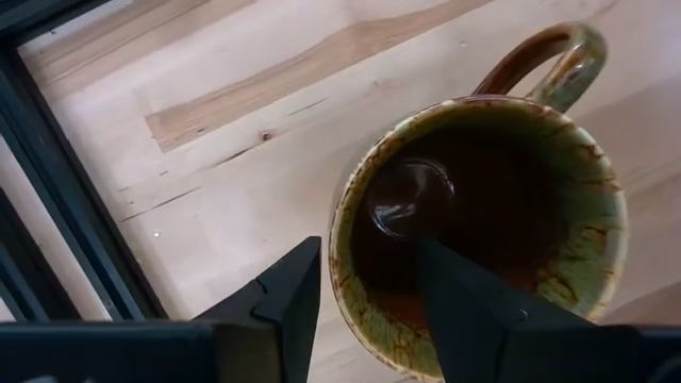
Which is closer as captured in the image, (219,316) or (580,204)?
(219,316)

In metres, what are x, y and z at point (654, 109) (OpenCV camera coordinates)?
(0.197, -0.054, 0.215)

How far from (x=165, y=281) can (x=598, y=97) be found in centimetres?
30.5

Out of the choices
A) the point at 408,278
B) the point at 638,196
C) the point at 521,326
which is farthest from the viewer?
the point at 638,196

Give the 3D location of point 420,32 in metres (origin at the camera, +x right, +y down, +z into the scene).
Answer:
(0.047, -0.098, 0.207)

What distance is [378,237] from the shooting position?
0.672 ft

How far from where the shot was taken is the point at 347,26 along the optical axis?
206 mm

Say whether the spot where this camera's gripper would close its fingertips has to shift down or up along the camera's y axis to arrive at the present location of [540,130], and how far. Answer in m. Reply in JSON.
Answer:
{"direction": "up", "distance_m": 0.041}

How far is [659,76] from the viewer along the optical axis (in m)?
0.212

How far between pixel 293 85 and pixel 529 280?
0.164 meters

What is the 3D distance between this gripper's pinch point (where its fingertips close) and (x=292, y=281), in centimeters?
4.2

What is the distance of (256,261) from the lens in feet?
0.751

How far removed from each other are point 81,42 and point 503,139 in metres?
0.244

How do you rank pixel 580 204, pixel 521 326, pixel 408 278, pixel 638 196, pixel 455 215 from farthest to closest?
pixel 638 196 → pixel 455 215 → pixel 408 278 → pixel 580 204 → pixel 521 326

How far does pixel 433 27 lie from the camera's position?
207 mm

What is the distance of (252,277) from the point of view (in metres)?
0.231

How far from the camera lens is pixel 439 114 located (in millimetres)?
108

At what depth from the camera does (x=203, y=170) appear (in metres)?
0.219

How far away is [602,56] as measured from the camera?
4.50 inches

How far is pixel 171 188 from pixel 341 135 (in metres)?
0.114

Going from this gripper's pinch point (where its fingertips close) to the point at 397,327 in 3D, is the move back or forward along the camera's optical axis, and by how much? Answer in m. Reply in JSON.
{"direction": "forward", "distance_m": 0.025}

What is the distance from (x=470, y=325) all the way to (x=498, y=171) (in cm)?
11.6

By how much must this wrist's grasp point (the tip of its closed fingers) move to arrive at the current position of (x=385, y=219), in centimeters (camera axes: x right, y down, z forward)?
(1.6, -0.4, 10.0)

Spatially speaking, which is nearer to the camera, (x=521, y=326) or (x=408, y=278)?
(x=521, y=326)

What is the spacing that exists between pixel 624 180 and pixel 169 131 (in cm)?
29.4

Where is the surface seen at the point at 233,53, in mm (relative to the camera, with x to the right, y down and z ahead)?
(-66, -86, 208)

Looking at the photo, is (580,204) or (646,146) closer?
(580,204)
